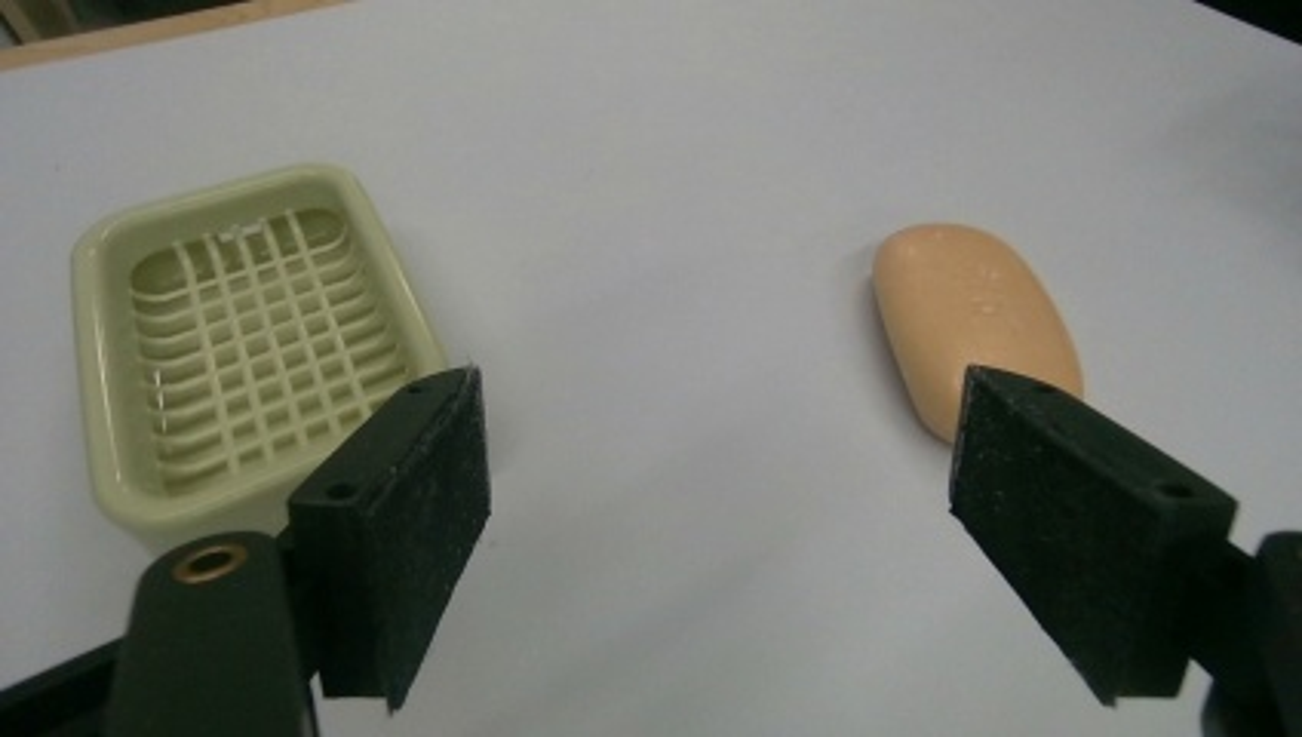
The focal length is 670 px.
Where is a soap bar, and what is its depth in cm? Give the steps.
Location: (968, 314)
Edges: (891, 347), (1045, 293)
Apparent span = √((1045 - 891)² + (347 - 293)²) = 163 px
Actual span ≈ 5.5 cm
Depth = focal length × actual span / apparent span = 670 × 5.5 / 163 = 22.6 cm
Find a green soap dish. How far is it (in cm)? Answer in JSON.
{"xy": [256, 333], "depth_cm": 20.0}
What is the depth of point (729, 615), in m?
0.173
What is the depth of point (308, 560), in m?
0.066
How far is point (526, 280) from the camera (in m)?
0.242
